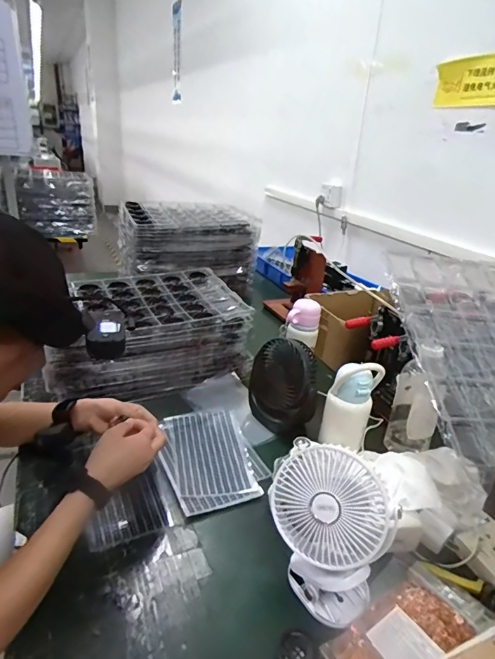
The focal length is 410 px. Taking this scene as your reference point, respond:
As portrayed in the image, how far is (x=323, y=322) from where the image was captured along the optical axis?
1.096 m

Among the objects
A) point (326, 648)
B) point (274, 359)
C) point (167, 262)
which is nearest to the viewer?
point (326, 648)

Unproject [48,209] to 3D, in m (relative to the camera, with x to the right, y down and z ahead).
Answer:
(-1.044, -0.627, 2.206)

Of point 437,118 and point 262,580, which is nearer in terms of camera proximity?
point 262,580

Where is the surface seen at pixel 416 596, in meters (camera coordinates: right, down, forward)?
(0.217, 0.345, 0.520)

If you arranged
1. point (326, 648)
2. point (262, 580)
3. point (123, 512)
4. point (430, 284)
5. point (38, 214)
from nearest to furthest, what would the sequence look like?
point (326, 648), point (262, 580), point (123, 512), point (430, 284), point (38, 214)

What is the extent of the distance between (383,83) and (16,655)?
1.747m

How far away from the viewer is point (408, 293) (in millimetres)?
760

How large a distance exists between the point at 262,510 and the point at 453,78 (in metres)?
1.303

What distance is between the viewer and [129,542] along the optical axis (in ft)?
1.929

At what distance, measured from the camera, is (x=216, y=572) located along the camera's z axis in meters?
0.560

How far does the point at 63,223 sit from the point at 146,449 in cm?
193.8

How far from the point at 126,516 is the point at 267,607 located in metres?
0.241

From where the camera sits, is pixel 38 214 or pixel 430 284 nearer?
pixel 430 284

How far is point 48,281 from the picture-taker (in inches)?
24.77

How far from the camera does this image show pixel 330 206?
5.710 feet

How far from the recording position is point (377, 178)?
5.160 ft

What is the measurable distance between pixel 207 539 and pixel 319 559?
17.6 centimetres

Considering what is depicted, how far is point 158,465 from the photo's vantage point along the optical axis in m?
0.708

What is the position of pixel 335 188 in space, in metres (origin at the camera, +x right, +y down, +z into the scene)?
(0.368, -0.589, 1.745)

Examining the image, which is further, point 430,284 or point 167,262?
point 167,262

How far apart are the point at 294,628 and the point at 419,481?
0.275m

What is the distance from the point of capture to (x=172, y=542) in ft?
1.941
